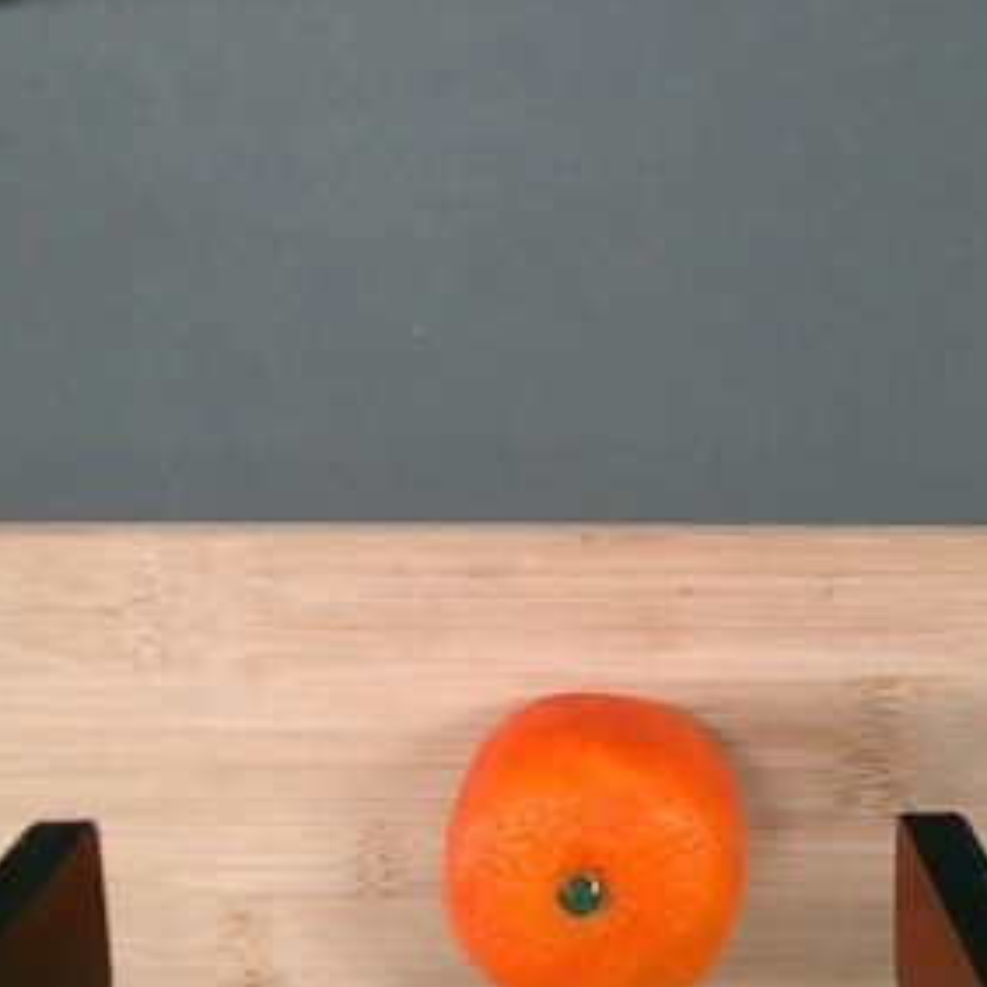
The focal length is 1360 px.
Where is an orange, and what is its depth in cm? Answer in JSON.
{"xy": [589, 855], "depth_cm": 28.1}
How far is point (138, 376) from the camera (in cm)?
34.9
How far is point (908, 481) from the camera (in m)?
0.345
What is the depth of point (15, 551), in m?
0.338
